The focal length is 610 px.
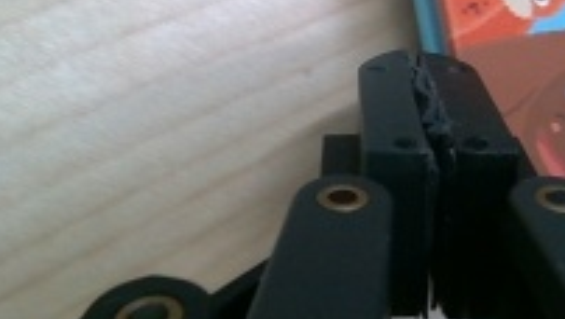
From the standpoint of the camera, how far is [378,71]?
103 mm

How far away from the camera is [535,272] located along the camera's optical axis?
6.3cm

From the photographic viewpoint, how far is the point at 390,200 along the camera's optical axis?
0.07 meters

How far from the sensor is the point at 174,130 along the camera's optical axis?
10.4cm

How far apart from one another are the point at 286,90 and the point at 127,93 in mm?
27

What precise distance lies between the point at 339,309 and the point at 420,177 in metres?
0.03

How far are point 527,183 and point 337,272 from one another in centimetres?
2.8

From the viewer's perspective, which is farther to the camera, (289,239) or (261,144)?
(261,144)

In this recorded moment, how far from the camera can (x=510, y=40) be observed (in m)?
0.11

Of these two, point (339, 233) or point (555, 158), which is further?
point (555, 158)

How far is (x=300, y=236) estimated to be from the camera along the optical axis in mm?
68

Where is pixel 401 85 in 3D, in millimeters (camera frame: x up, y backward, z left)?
(11, -91, -18)

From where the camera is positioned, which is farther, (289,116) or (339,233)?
(289,116)

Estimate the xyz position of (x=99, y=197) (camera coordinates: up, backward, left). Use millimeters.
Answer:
(-6, -99, 28)

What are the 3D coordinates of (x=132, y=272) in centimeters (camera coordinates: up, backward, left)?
(-1.7, -9.9, 2.3)

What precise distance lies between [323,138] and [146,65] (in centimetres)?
3.2

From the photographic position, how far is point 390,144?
0.256 feet

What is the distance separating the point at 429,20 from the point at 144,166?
0.06 metres

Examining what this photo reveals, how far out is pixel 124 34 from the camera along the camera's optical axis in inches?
4.06

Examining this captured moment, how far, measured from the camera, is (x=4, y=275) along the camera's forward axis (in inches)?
3.71
